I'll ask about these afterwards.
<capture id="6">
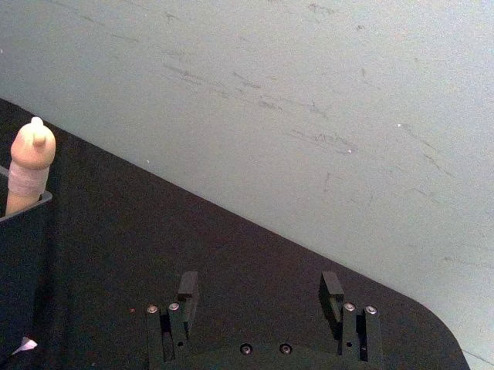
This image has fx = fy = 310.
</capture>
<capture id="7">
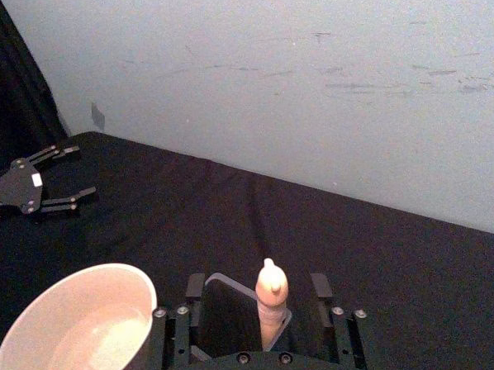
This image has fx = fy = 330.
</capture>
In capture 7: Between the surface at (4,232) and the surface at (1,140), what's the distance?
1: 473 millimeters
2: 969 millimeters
1: 473 millimeters
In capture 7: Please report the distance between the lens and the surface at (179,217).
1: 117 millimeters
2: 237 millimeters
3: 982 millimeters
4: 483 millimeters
4: 483 millimeters
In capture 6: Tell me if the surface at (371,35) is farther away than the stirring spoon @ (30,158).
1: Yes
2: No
1: Yes
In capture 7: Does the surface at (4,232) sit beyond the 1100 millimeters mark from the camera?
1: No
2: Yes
1: No
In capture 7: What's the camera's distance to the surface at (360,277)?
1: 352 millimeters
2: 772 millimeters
1: 352 millimeters
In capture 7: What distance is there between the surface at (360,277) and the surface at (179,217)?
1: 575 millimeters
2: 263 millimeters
2: 263 millimeters
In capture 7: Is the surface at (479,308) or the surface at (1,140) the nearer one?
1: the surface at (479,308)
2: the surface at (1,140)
1: the surface at (479,308)
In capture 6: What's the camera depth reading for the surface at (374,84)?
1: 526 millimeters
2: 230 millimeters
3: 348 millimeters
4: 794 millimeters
3: 348 millimeters
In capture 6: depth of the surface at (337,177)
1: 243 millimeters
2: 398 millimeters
2: 398 millimeters
